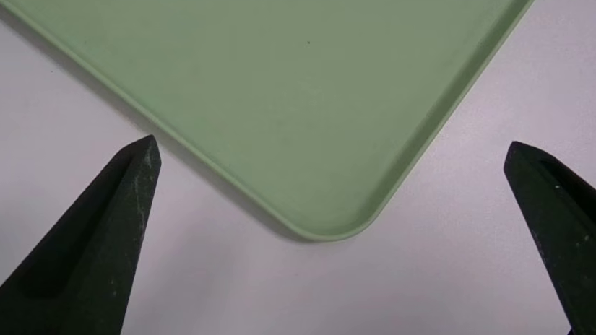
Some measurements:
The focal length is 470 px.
Tell me the distance between the camera and pixel x=450, y=81. I need it in m. Answer: 0.271 m
quick q: pixel x=136, y=75 under 0.1 m from the cam? Write 1 for yes and 0 for no. Answer: 0
Camera-to-pixel x=295, y=325 range? I need it in m. Answer: 0.250 m
